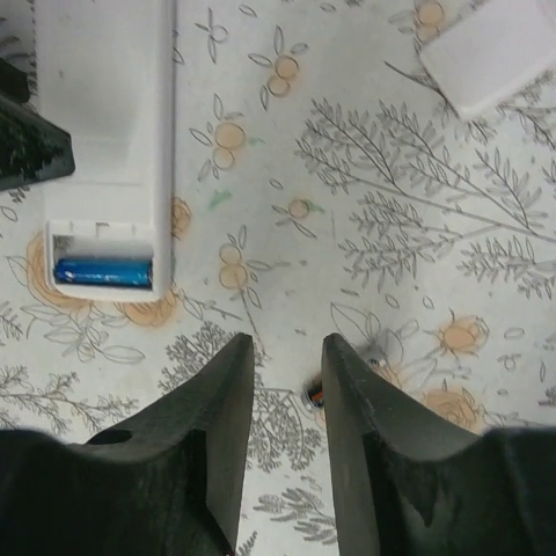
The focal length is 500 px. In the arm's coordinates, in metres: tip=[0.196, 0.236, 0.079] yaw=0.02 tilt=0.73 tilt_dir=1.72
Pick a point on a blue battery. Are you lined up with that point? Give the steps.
Blue battery: at (78, 271)
Spot straight below the gripper: (308, 298)
Error right in the picture ≈ -0.100 m
Error up in the picture ≈ 0.013 m
Picture right, in the arm's axes = (cos(yaw), sin(yaw)) = (cos(0.02), sin(0.02)) = (1.000, 0.020)
Picture up, in the arm's axes = (-sin(yaw), cos(yaw)) = (-0.020, 1.000)
Move = error right × picture right + error up × picture up = -0.100 × (1.000, 0.020) + 0.013 × (-0.020, 1.000) = (-0.100, 0.011) m
New position = tip + move = (0.196, 0.236) + (-0.100, 0.011) = (0.096, 0.247) m
Distance to move = √((-0.100)² + 0.011²) = 0.101 m
Lined up (within 0.02 m)? 0.101 ≥ 0.02, so no
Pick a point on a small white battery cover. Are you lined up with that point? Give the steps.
Small white battery cover: at (498, 49)
Spot straight below the gripper: (308, 298)
Error right in the picture ≈ 0.075 m
Error up in the picture ≈ 0.101 m
Picture right, in the arm's axes = (cos(yaw), sin(yaw)) = (cos(0.02), sin(0.02)) = (1.000, 0.020)
Picture up, in the arm's axes = (-sin(yaw), cos(yaw)) = (-0.020, 1.000)
Move = error right × picture right + error up × picture up = 0.075 × (1.000, 0.020) + 0.101 × (-0.020, 1.000) = (0.073, 0.103) m
New position = tip + move = (0.196, 0.236) + (0.073, 0.103) = (0.269, 0.339) m
Distance to move = √(0.073² + 0.103²) = 0.126 m
Lined up (within 0.02 m)? 0.126 ≥ 0.02, so no
